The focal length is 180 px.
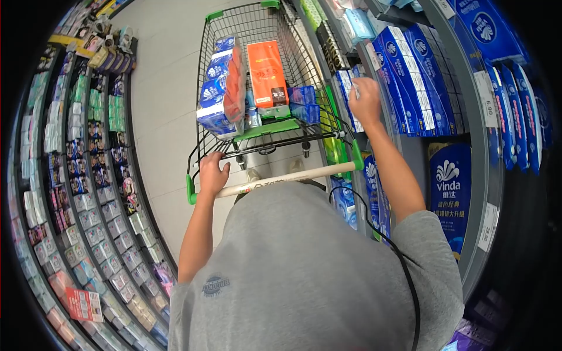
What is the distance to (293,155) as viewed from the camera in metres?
1.43

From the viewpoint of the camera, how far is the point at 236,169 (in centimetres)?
143.3

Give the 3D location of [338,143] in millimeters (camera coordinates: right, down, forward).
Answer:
(333, -263, 1061)

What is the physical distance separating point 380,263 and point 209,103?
25.31 inches

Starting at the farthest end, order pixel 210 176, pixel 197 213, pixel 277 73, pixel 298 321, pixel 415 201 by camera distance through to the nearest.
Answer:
pixel 277 73 → pixel 210 176 → pixel 197 213 → pixel 415 201 → pixel 298 321

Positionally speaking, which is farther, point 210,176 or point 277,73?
point 277,73

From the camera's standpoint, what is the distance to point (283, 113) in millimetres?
900

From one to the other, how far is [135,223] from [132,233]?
9.4cm

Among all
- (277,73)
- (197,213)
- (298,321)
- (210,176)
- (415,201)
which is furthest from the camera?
(277,73)

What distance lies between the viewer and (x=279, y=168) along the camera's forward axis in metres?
1.45

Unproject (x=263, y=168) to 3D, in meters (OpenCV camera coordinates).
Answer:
(-0.162, -0.142, 1.463)

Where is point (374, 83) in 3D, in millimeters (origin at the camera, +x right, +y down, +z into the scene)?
(231, -263, 366)

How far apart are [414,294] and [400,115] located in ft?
1.61

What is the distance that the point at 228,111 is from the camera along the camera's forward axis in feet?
1.91

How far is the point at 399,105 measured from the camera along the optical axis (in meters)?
0.42

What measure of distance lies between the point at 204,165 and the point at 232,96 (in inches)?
13.05

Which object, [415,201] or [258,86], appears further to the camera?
[258,86]

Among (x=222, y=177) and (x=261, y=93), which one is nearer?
(x=222, y=177)

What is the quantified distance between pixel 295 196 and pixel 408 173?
25.9cm

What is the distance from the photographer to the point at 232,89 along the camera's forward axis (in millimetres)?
629

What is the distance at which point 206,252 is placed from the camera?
1.214ft

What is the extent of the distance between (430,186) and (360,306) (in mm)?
642

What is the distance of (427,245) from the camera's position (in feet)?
0.63
